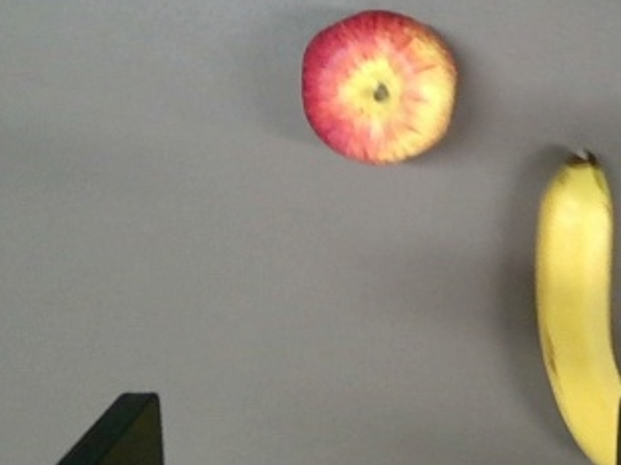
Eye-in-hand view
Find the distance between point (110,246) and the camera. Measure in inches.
17.6 inches
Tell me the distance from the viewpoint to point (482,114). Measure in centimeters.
39.1 centimeters
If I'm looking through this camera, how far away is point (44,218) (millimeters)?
451 millimeters
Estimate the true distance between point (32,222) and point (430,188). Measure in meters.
0.218 meters
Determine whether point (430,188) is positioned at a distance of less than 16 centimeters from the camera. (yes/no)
no
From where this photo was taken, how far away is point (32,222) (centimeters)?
45.3 centimeters
